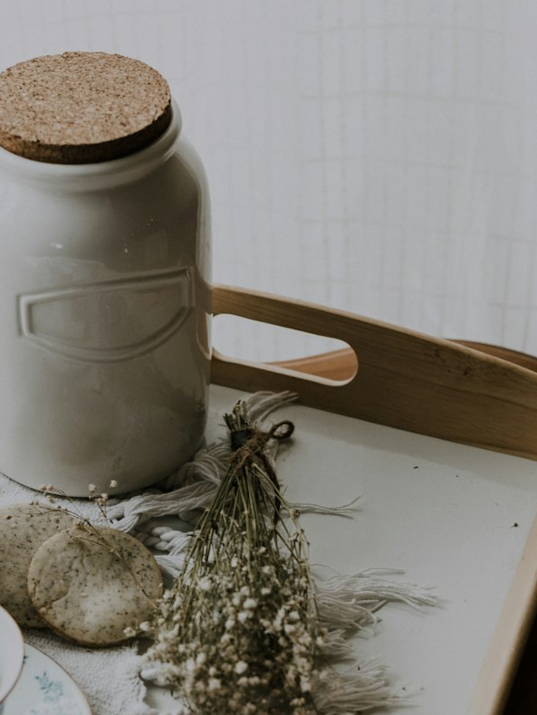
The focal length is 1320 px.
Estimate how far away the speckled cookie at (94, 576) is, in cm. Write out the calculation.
Endpoints: (27, 584), (162, 584)
Physical size ≈ 8.9 cm
Apparent size = 162 − 27 = 135 px
Distance = focal length × physical size / apparent size = 1320 × 8.9 / 135 = 87.0 cm
